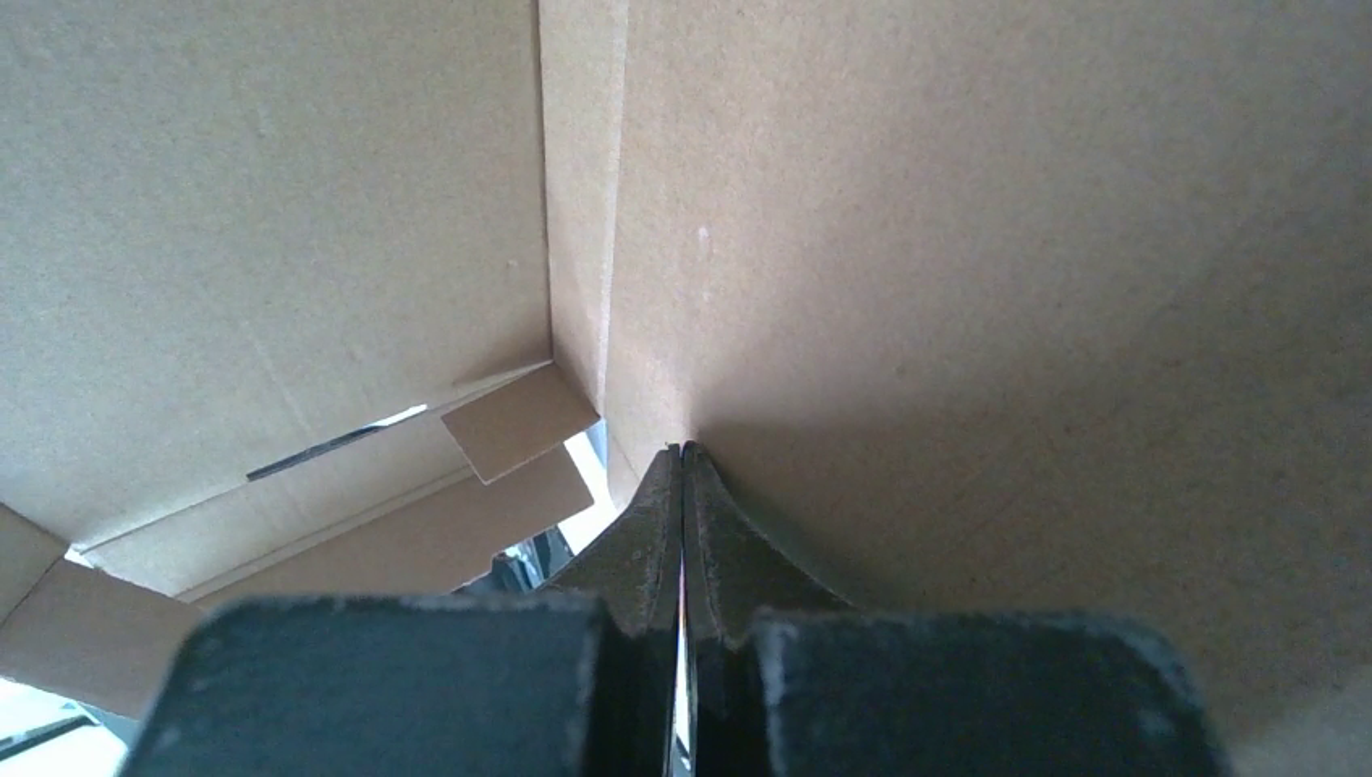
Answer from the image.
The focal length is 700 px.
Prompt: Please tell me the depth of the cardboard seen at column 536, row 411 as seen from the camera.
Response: about 22.3 centimetres

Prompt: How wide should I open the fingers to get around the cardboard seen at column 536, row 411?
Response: about 4.0 centimetres

